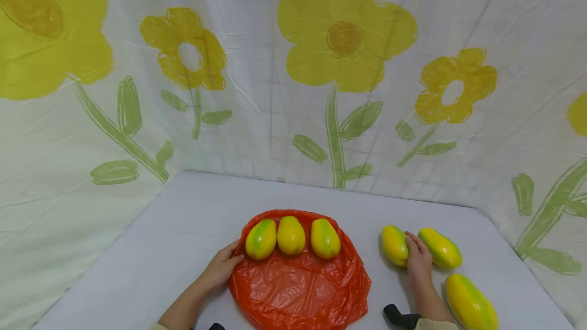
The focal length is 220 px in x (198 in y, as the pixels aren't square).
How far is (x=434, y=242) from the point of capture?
0.51 m

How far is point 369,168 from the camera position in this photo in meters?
0.64

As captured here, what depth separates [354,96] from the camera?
0.51 metres

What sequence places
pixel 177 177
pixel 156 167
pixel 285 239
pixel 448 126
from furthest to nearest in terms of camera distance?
1. pixel 177 177
2. pixel 156 167
3. pixel 448 126
4. pixel 285 239

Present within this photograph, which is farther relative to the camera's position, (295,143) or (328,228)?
(295,143)

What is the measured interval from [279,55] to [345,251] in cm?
51.2

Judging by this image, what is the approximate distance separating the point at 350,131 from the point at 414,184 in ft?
0.93

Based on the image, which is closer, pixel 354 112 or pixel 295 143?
pixel 354 112

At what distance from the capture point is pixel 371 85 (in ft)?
1.62

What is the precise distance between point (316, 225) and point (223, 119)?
39.7 centimetres

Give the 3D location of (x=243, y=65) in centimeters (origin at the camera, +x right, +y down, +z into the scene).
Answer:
(-12.4, -25.6, 50.2)

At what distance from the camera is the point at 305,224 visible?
21.88 inches

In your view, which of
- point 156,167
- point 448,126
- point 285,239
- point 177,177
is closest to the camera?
point 285,239

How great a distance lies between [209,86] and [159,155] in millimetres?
255

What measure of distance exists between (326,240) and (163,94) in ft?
1.78

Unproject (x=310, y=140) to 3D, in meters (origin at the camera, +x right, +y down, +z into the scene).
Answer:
(0.038, -0.076, 0.607)

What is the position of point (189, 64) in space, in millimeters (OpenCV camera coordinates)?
(-241, -252, 489)

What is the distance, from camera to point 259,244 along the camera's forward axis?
0.47m

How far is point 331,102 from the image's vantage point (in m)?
0.53

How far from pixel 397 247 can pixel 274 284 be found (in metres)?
0.29

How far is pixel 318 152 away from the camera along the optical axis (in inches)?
24.67

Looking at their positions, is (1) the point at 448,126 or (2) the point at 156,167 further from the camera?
(2) the point at 156,167

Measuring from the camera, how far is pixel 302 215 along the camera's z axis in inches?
22.00
